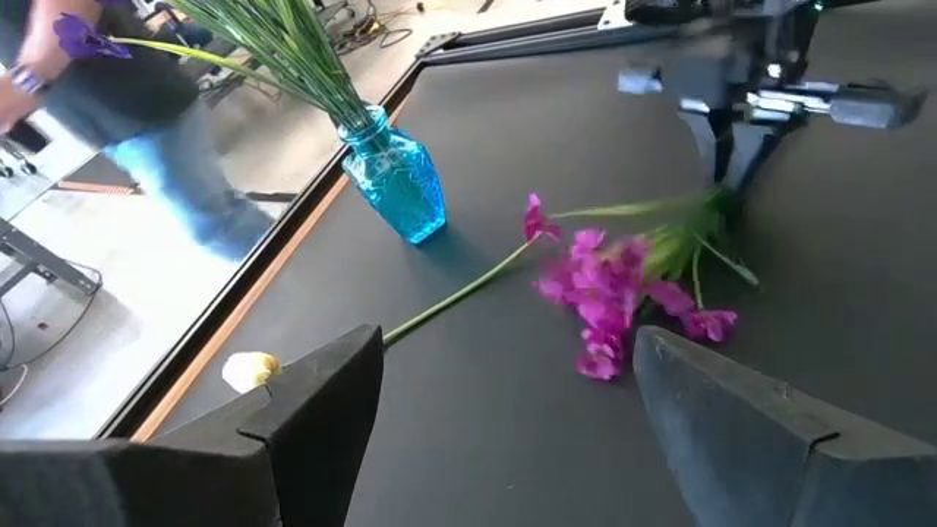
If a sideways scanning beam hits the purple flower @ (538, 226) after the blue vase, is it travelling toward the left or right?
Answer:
Right
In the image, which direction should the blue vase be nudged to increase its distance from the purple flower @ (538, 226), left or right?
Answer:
Left
